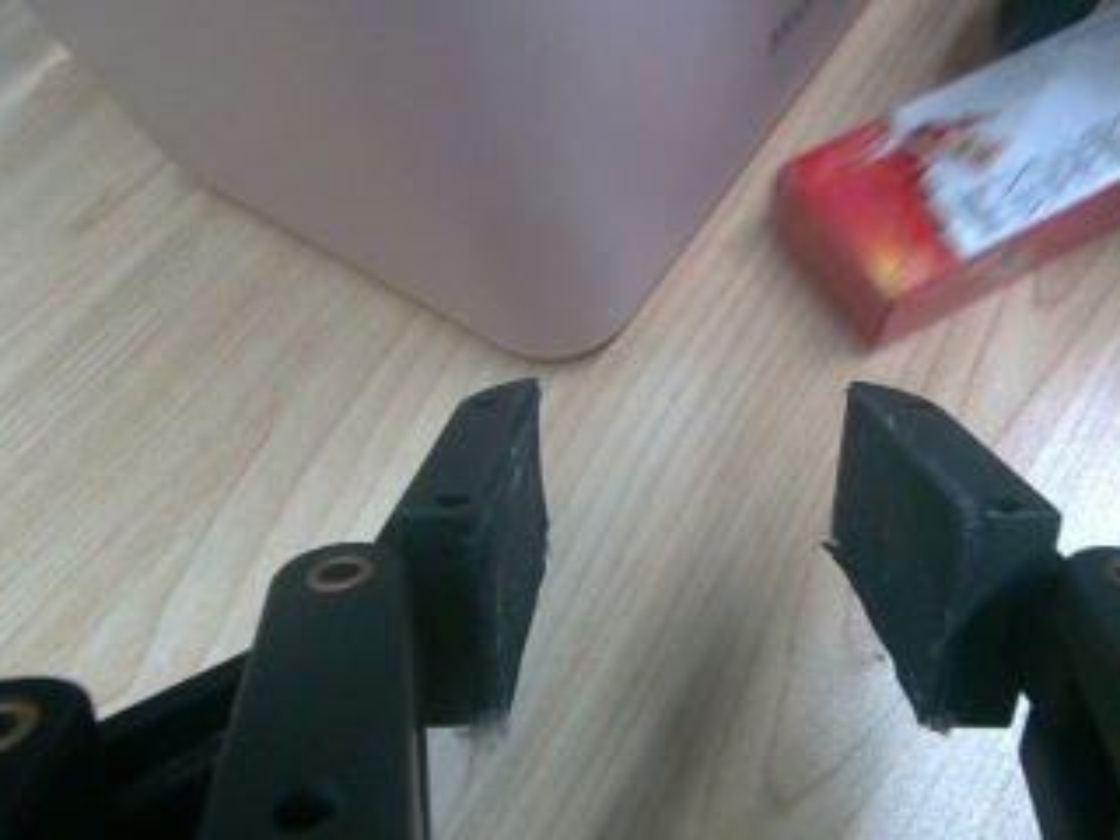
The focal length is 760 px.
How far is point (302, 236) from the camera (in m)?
0.187
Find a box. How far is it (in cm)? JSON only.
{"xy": [964, 187], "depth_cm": 15.2}
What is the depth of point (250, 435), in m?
0.171
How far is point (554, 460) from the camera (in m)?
0.161
